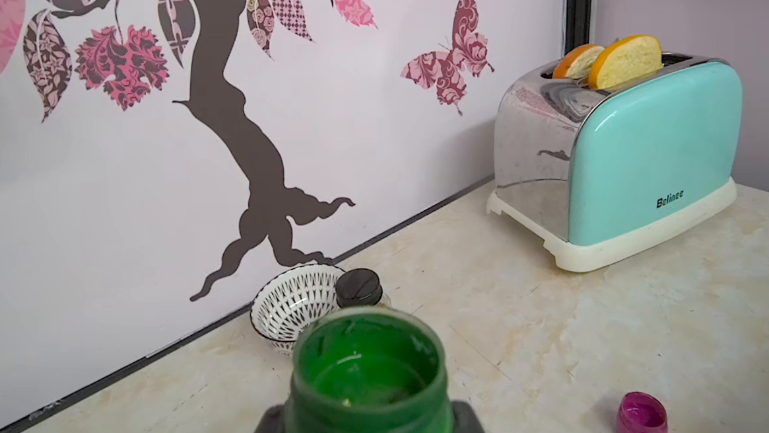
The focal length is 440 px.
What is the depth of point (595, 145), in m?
0.460
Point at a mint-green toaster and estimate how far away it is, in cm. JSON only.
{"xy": [612, 162], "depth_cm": 47.1}
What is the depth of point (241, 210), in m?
0.579
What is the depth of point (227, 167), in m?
0.556
